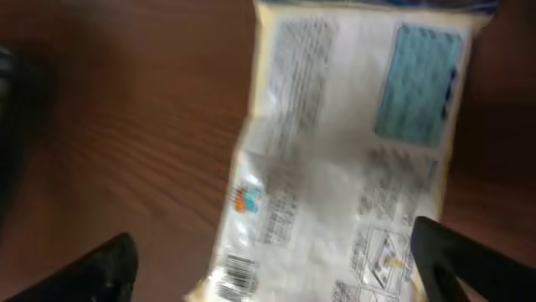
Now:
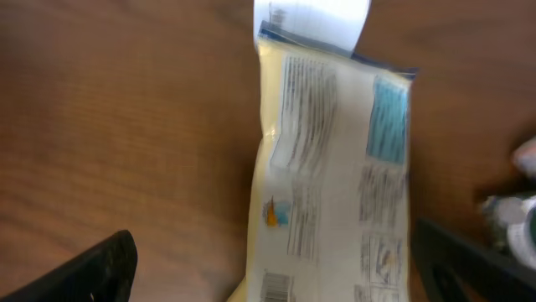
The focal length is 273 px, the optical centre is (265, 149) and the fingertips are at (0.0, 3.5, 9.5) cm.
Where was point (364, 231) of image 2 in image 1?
[363, 225]
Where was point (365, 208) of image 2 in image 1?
[367, 199]
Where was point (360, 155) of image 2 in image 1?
[365, 136]
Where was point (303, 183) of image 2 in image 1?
[282, 170]
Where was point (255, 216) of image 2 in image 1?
[225, 202]
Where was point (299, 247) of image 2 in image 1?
[269, 234]
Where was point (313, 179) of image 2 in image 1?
[295, 165]
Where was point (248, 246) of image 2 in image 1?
[219, 227]
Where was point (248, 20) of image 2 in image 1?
out of view
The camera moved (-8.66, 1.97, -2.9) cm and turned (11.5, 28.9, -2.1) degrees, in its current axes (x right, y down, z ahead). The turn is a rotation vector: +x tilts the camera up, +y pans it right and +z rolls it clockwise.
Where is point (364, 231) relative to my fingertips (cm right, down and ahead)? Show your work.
Match in image 1: (363, 225)
Lens distortion: small
Without the rotation = (363, 225) rotated by (-11.5, -28.9, 2.1) degrees = (219, 285)
Disparity in x = 219 − 364 = -145 px
Pixels from centre = 219 − 265 = -46 px
Depth = (focal length × move right − pixels from centre × move ahead) / disparity = (273 × (-8.66) − (-46) × (-2.9)) / (-145) = (-2364.18 − 133.4) / (-145) = -2497.58 / (-145) = 17.2 cm
Right of the camera = (x − centre x) × depth / focal length = (364 − 265) × 17.2 / 273 = 6.2 cm
Down from the camera = (y − centre y) × depth / focal length = (231 − 149) × 17.2 / 273 = 5.2 cm
From the fingertips = (right, down, depth) − fingertips = (6.2, 5.2, 17.2) − (0.0, 3.5, 9.5) = (6.2, 1.7, 7.7) cm
Would the fingertips close on that exact spot? no
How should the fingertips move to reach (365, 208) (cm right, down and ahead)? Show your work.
Match in image 1: (367, 199)
Lens distortion: small
Without the rotation = (367, 199) rotated by (-11.5, -28.9, 2.1) degrees = (223, 257)
Disparity in x = 223 − 365 = -142 px
Pixels from centre = 223 − 265 = -42 px
Depth = (focal length × move right − pixels from centre × move ahead) / disparity = (273 × (-8.66) − (-42) × (-2.9)) / (-142) = (-2364.18 − 121.8) / (-142) = -2485.98 / (-142) = 17.5 cm
Right of the camera = (x − centre x) × depth / focal length = (365 − 265) × 17.5 / 273 = 6.4 cm
Down from the camera = (y − centre y) × depth / focal length = (208 − 149) × 17.5 / 273 = 3.8 cm
From the fingertips = (right, down, depth) − fingertips = (6.4, 3.8, 17.5) − (0.0, 3.5, 9.5) = (6.4, 0.3, 8.0) cm
Would the fingertips close on that exact spot? no
